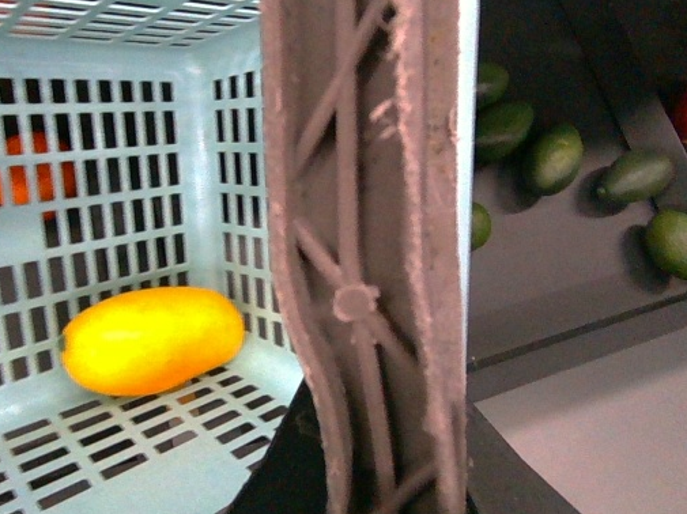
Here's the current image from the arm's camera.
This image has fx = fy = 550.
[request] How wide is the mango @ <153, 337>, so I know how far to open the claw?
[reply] 0.058 meters
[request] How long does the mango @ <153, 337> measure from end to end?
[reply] 0.103 meters
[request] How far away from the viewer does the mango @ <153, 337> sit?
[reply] 0.295 meters
